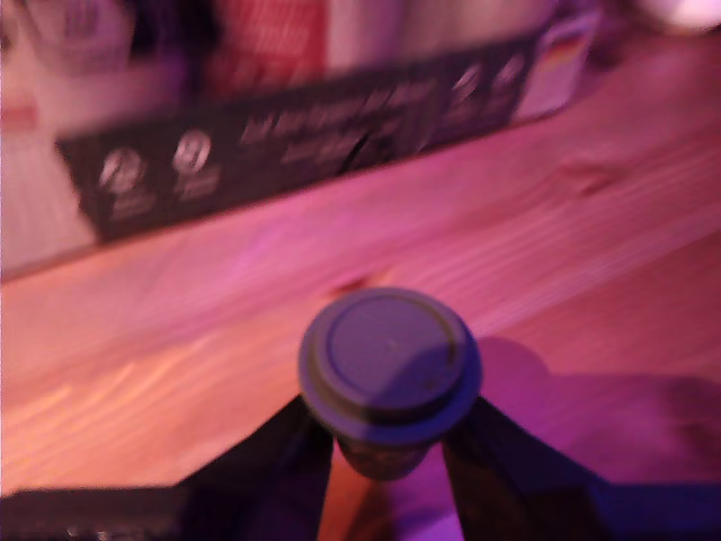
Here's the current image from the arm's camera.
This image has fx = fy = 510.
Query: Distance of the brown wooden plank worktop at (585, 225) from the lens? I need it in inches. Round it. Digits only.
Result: 9
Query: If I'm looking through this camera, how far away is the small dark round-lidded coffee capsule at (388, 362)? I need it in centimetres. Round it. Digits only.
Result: 9
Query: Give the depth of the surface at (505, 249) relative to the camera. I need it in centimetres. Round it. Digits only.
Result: 23
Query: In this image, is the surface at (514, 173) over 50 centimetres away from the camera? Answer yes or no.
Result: No.
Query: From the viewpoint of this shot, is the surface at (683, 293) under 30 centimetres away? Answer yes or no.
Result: Yes.
